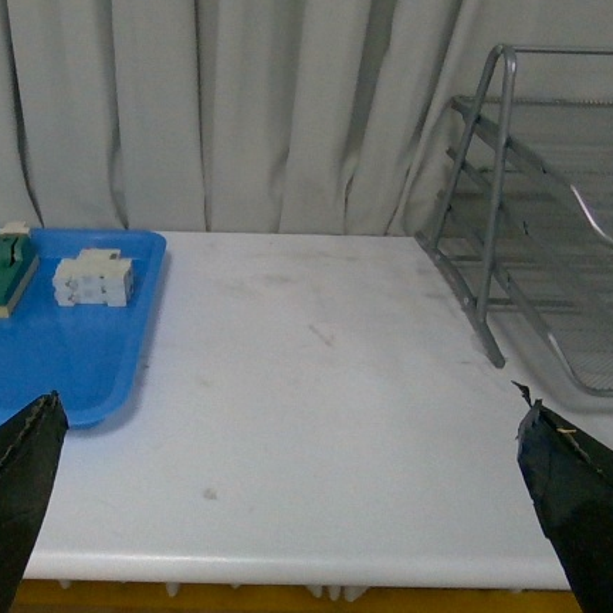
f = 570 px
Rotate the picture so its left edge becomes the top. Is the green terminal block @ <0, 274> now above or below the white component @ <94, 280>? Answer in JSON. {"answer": "above"}
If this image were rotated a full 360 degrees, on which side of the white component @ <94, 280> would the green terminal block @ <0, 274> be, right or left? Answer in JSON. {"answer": "left"}
